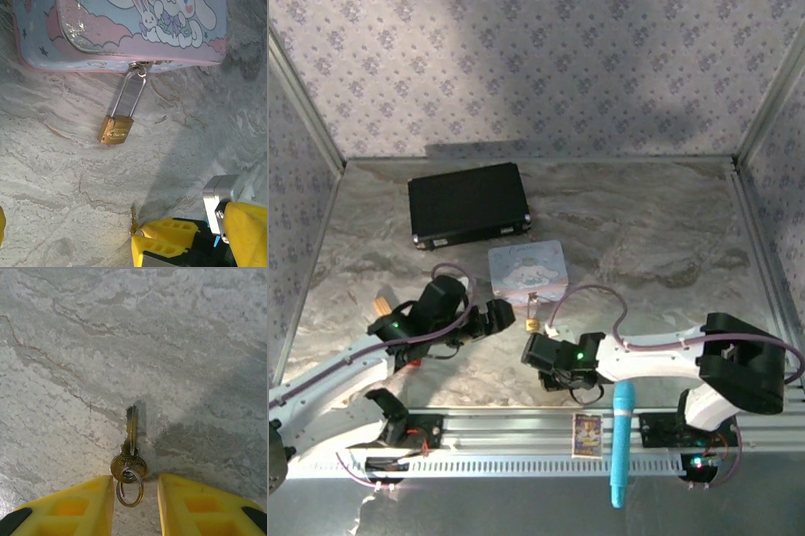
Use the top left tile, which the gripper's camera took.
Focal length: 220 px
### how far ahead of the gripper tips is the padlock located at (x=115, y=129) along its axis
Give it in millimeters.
114 mm

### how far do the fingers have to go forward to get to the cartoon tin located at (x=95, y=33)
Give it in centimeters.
5.7 cm

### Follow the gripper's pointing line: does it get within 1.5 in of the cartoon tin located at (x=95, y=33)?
Nope

